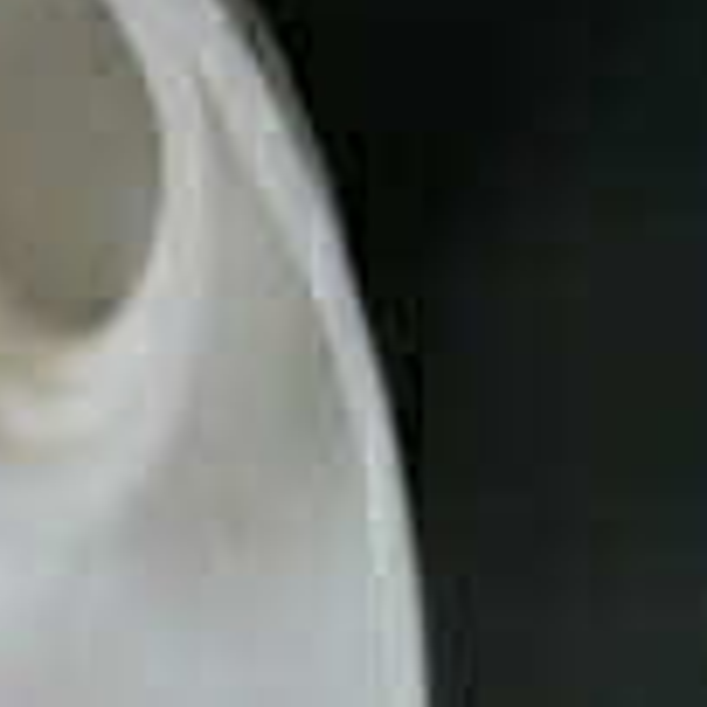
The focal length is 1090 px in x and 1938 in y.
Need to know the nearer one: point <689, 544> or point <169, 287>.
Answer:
point <169, 287>
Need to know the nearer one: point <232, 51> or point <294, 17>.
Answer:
point <232, 51>
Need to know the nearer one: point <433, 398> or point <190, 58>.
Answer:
point <190, 58>
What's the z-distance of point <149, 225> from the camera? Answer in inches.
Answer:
4.7
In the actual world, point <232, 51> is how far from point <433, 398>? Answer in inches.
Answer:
1.8
